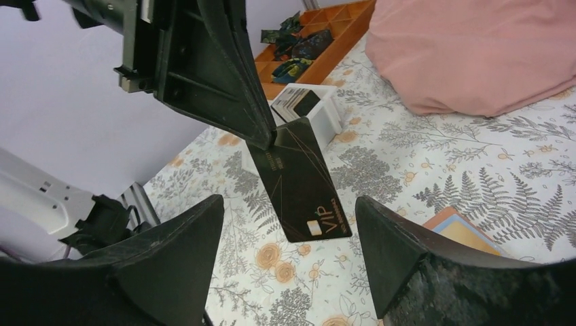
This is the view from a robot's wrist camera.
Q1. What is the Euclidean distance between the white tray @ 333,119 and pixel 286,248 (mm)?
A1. 225

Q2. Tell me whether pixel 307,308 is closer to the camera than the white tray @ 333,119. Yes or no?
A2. Yes.

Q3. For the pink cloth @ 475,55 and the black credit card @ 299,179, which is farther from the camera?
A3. pink cloth

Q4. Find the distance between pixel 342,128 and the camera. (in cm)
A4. 53

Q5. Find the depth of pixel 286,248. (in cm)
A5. 42

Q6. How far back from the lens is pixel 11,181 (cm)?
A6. 36

